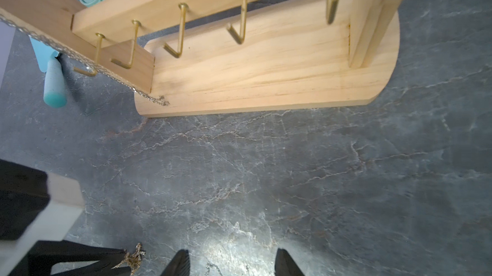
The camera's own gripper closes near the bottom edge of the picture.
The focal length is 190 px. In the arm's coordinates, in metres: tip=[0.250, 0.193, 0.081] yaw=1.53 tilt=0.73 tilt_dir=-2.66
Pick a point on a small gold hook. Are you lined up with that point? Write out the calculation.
Small gold hook: pixel (182, 6)
Where the gripper would land if lowered vertically: (264, 232)
Gap right in the image ~ -0.025 m
Gap up in the image ~ 0.134 m
Image right, in the arm's axes = (cos(yaw), sin(yaw)) = (cos(1.53), sin(1.53)) = (0.041, 0.999)
Image up, in the arm's axes = (-sin(yaw), cos(yaw)) = (-0.999, 0.041)
Move = gap right * image right + gap up * image up = -0.025 * (0.041, 0.999) + 0.134 * (-0.999, 0.041) = (-0.135, -0.019) m
Target = tip + move = (0.250, 0.193) + (-0.135, -0.019) = (0.115, 0.174) m
Distance to move = sqrt((-0.135)**2 + (-0.019)**2) = 0.136 m
Lined up (within 0.02 m)? 0.136 >= 0.02, so no
